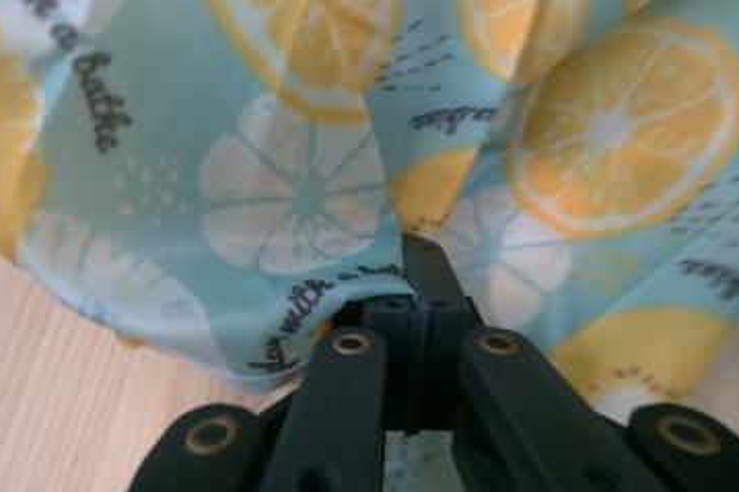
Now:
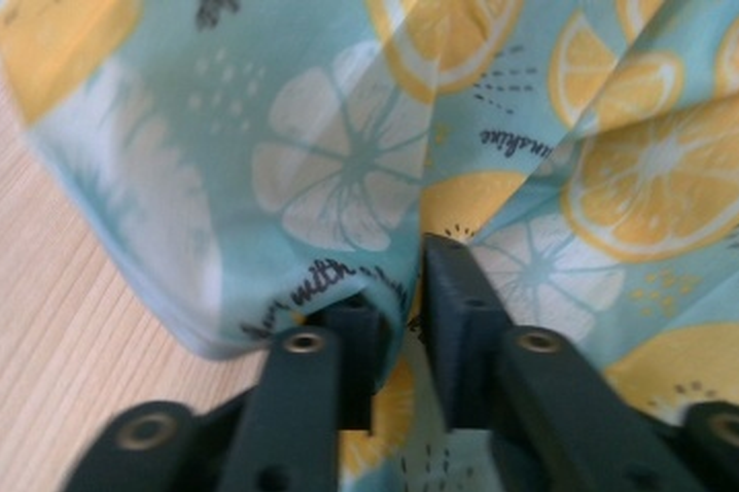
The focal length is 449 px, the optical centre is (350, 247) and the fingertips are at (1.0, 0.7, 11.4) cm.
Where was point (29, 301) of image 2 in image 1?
out of view
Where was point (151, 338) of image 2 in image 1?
[102, 376]
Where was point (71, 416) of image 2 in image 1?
[40, 464]
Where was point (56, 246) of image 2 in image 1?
[7, 301]
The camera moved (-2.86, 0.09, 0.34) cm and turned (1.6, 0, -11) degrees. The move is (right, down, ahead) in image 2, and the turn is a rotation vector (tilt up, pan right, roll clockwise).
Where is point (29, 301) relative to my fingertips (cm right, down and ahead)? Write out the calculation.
Match in image 1: out of view, so can't triangulate
Depth by eye ≈ 19.3 cm
Right of the camera ≈ -14.0 cm
Down from the camera ≈ 2.4 cm
Offset = (right, down, depth) − fingertips = (-14.0, 2.4, 19.3) − (1.0, 0.7, 11.4) = (-15.0, 1.7, 7.9) cm
Between the fingers? no
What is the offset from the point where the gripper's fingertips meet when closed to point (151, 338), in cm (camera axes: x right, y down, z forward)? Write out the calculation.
Match in image 1: (102, 376)
Lens distortion: small
With the camera's turn undone = (102, 376) rotated by (-1.6, 0, 11) degrees = (79, 339)
Shift in x = 79 − 151 = -72 px
Pixels from centre = 79 − 350 = -271 px
Depth = (focal length × move right − pixels from centre × move ahead) ÷ shift = (449 × (-2.86) − (-271) × 0.34) ÷ (-72) = (-1284.14 − (-92.14)) ÷ (-72) = -1192 ÷ (-72) = 16.6 cm
Right of the camera = (x − centre x) × depth ÷ focal length = (151 − 350) × 16.6 ÷ 449 = -7.4 cm
Down from the camera = (y − centre y) × depth ÷ focal length = (338 − 247) × 16.6 ÷ 449 = 3.4 cm
Offset = (right, down, depth) − fingertips = (-7.4, 3.4, 16.6) − (1.0, 0.7, 11.4) = (-8.4, 2.7, 5.2) cm
Between the fingers? no
